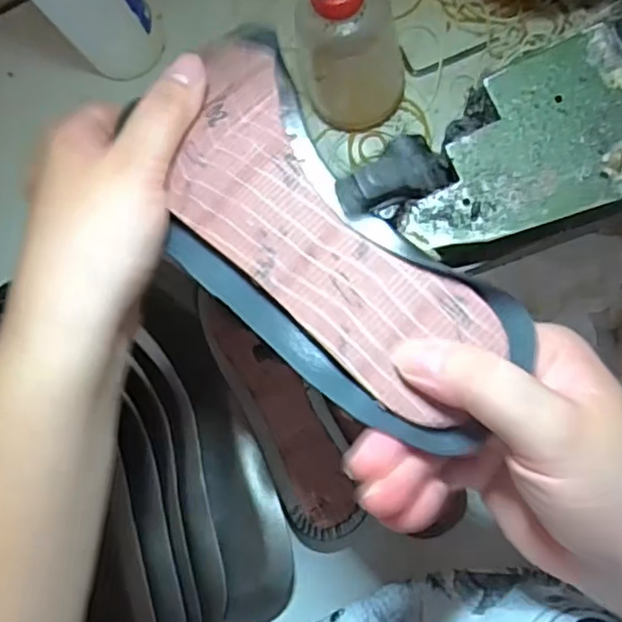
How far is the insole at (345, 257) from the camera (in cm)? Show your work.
Opposite edges: (197, 117), (483, 435)
Actual size ~ 16.8 cm
Apparent size = sqrt((483 - 197)**2 + (435 - 117)**2) = 428 px
Focal length ~ 640 px
Depth = focal length * actual size / apparent size = 640 * 16.8 / 428 = 25.1 cm
